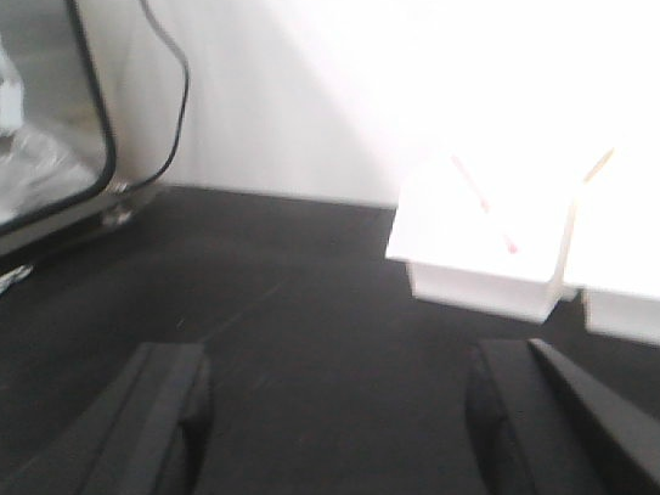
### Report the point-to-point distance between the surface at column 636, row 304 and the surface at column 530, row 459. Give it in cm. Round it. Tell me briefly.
The distance is about 42 cm.

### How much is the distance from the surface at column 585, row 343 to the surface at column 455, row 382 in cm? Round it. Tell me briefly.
Around 11 cm, point to point.

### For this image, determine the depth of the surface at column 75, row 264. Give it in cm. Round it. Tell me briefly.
I'd say 79 cm.

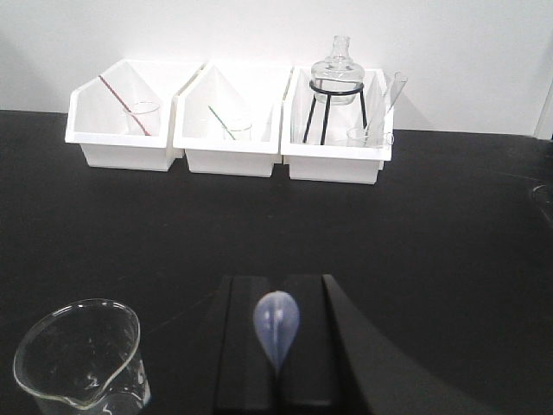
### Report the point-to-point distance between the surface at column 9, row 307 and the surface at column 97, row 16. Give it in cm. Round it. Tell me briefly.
The distance is about 54 cm.

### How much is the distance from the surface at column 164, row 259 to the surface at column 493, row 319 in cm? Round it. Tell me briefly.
Around 35 cm, point to point.

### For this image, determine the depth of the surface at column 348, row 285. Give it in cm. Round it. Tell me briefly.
I'd say 45 cm.

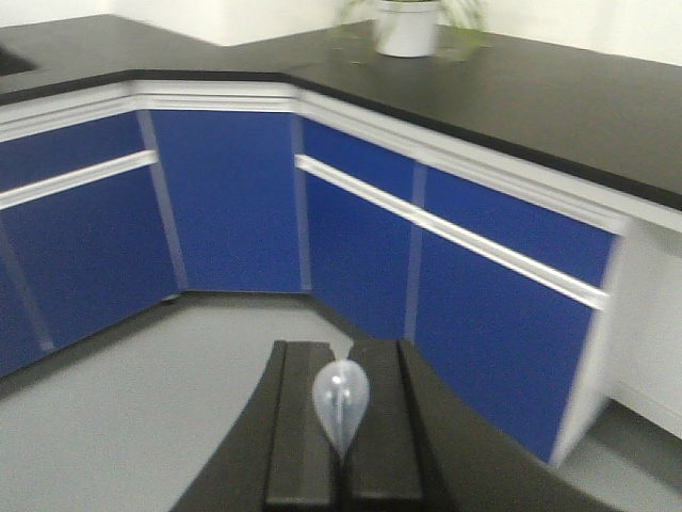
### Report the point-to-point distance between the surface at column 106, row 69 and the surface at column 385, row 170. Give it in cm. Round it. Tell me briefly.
The distance is about 67 cm.

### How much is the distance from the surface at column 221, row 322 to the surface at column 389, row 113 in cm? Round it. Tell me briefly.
Around 84 cm, point to point.

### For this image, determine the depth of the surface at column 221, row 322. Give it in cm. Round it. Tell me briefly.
I'd say 155 cm.

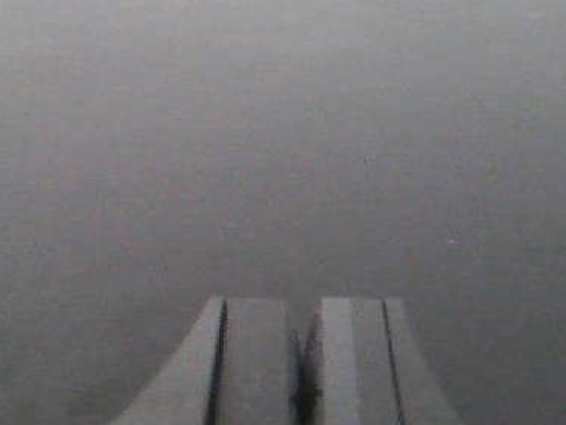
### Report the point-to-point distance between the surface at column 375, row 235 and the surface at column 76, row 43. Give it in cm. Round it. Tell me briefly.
The distance is about 29 cm.

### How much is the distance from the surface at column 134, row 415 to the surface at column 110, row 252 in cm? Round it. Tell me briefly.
Around 26 cm, point to point.

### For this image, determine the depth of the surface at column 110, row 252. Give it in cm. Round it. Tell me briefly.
I'd say 34 cm.

